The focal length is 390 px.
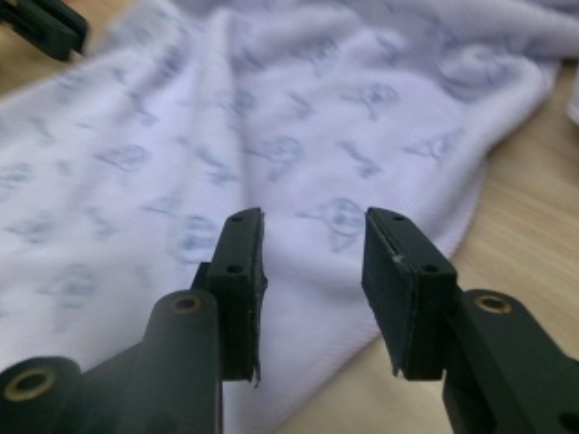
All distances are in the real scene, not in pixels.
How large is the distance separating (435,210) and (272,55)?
152 millimetres

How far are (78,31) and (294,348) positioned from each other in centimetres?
26.0

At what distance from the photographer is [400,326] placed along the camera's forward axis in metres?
0.080

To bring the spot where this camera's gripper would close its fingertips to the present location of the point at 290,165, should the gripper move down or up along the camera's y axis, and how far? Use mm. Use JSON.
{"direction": "up", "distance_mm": 34}

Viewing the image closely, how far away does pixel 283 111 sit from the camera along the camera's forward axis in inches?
8.72

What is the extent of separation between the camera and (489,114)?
0.176 meters

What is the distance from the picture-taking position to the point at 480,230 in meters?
0.158

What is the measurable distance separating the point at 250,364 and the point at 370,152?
5.45 inches

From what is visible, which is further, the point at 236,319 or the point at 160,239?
the point at 160,239

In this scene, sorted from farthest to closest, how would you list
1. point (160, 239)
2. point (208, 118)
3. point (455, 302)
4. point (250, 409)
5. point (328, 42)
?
point (328, 42) > point (208, 118) > point (160, 239) > point (250, 409) > point (455, 302)

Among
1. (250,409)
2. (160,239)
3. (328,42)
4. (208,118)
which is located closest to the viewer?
(250,409)

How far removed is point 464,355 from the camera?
0.226 feet

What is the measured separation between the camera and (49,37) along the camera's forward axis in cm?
25.3

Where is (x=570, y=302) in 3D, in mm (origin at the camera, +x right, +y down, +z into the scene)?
(97, 30, 137)

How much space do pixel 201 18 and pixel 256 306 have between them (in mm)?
275

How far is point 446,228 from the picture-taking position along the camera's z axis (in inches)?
6.17

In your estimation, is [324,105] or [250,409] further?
[324,105]

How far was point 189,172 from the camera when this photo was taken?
0.628 ft

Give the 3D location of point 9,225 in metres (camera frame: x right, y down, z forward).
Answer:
(-0.151, 0.004, 0.206)

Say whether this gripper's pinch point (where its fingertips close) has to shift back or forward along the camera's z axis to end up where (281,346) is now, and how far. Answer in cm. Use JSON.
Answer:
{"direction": "forward", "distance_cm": 3.3}

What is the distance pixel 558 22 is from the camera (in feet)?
0.630

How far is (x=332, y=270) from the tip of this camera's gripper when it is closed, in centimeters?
5.0

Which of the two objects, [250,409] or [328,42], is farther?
[328,42]

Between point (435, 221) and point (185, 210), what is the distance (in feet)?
0.348

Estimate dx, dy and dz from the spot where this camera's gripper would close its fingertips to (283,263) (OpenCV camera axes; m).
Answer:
(-0.009, 0.011, 0.053)

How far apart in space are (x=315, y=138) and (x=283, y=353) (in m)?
0.110

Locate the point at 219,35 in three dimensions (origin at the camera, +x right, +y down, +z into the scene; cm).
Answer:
(-4.5, -11.8, 25.3)
